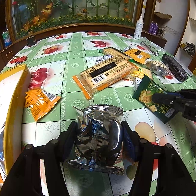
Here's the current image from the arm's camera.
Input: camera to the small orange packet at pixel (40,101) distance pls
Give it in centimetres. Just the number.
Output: 13.9
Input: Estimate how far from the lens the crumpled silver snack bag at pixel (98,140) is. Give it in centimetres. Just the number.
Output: 9.3
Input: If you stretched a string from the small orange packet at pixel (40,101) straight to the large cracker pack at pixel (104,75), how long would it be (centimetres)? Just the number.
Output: 12.8
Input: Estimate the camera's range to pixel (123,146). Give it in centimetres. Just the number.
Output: 9.2
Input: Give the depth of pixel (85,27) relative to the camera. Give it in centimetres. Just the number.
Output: 92.2
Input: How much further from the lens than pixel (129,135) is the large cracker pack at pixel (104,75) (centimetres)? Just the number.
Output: 8.9
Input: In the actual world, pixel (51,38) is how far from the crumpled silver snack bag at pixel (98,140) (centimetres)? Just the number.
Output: 58.1
